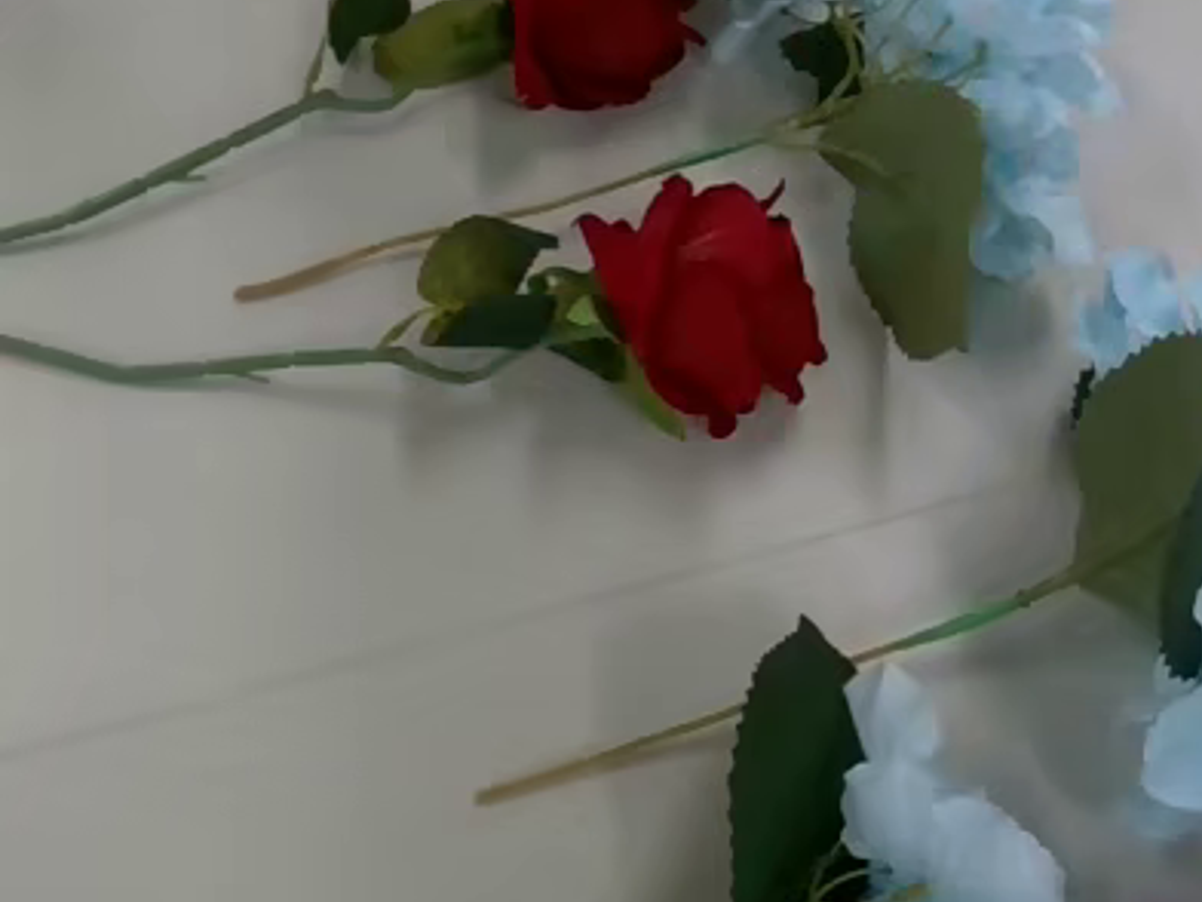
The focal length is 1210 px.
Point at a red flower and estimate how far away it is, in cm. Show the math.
Position in the image: (712, 302)
Edge pixels: (664, 184), (760, 397)
Span in the image = sqrt((760 - 664)^2 + (397 - 184)^2) = 234 px
Physical span ≈ 7.5 cm
Depth = focal length * physical span / span in the image = 1210 * 7.5 / 234 = 38.8 cm
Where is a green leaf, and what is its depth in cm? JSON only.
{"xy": [795, 743], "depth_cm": 32.1}
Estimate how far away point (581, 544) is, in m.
0.396
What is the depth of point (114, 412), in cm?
42.0
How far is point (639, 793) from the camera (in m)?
0.363
